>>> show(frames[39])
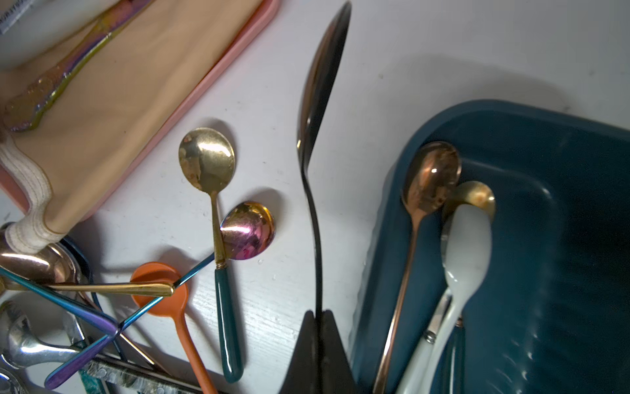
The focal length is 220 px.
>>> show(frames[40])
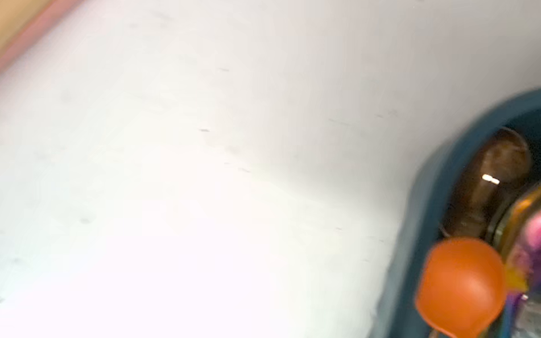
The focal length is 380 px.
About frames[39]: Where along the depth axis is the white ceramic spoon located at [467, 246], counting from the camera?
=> 15.1cm
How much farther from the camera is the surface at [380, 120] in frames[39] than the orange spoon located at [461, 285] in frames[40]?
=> 3.5cm
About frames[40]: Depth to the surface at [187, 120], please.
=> 17.7cm
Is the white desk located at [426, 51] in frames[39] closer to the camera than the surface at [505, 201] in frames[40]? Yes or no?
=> no
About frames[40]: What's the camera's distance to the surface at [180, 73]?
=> 17.6cm
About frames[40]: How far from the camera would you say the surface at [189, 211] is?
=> 17.9cm
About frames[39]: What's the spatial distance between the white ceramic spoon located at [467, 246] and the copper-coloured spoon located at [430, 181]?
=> 4.9cm
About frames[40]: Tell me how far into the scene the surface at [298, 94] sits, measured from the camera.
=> 17.4cm
